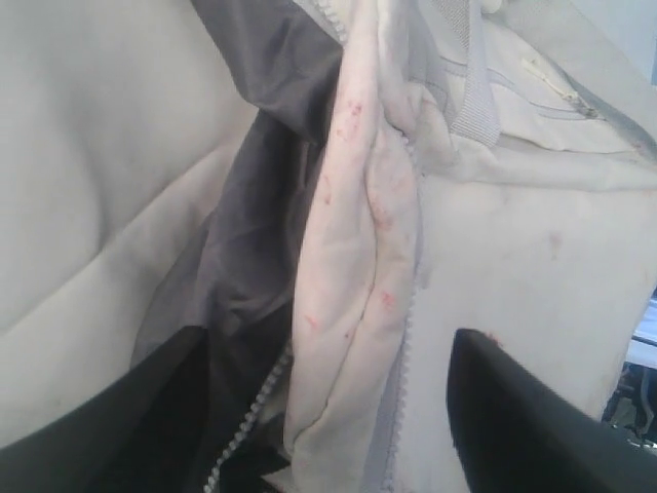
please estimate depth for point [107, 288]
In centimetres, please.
Point [107, 288] sits about 16 cm away.
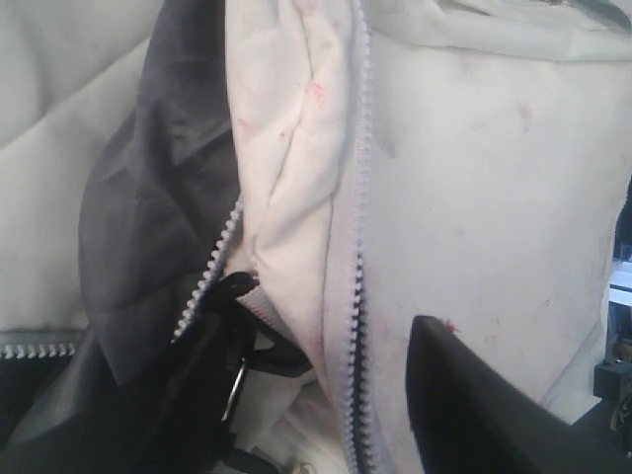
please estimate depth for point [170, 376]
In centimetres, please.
Point [170, 376] sits about 8 cm away.
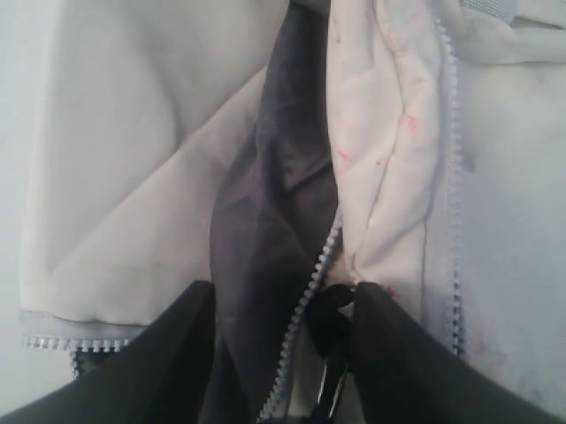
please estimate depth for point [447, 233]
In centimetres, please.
Point [447, 233] sits about 12 cm away.
